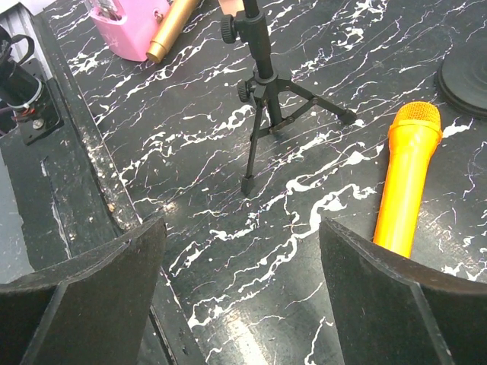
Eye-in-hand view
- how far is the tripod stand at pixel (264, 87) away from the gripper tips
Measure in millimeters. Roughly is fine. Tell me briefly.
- 180 mm in a straight line.
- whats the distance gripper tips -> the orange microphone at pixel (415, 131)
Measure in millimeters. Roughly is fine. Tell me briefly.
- That's about 230 mm.
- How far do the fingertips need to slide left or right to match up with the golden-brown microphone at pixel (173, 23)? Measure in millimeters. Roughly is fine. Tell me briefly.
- I'd say 112 mm to the left.
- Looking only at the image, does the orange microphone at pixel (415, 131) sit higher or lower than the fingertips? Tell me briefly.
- The orange microphone at pixel (415, 131) is higher in the image.
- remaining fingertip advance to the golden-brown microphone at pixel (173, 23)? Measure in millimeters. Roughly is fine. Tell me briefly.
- 422 mm.
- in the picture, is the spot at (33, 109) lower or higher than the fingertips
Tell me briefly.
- The spot at (33, 109) is higher in the picture.
